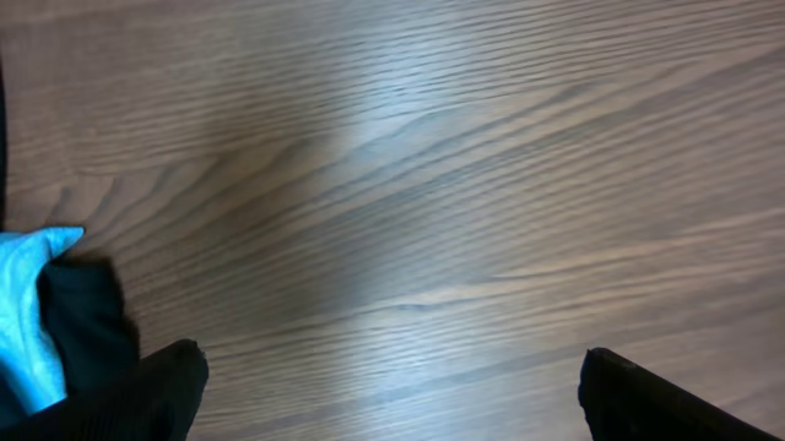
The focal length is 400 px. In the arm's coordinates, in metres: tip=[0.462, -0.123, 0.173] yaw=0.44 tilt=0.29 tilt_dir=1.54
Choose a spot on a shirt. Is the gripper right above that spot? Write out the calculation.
Shirt: pixel (27, 312)
Where the gripper would land: (357, 221)
Offset right in the image ≈ -0.190 m
Offset up in the image ≈ -0.047 m
Image right, in the arm's axes = (cos(yaw), sin(yaw)) = (cos(0.44), sin(0.44)) = (0.905, 0.426)
Image up, in the arm's axes = (-sin(yaw), cos(yaw)) = (-0.426, 0.905)
Move = offset right × image right + offset up × image up = -0.190 × (0.905, 0.426) + (-0.047) × (-0.426, 0.905) = (-0.152, -0.123) m
Target = tip + move = (0.462, -0.123) + (-0.152, -0.123) = (0.310, -0.246) m
Length of the move = √((-0.152)² + (-0.123)²) = 0.196 m
Lined up (within 0.02 m)? 0.196 ≥ 0.02, so no
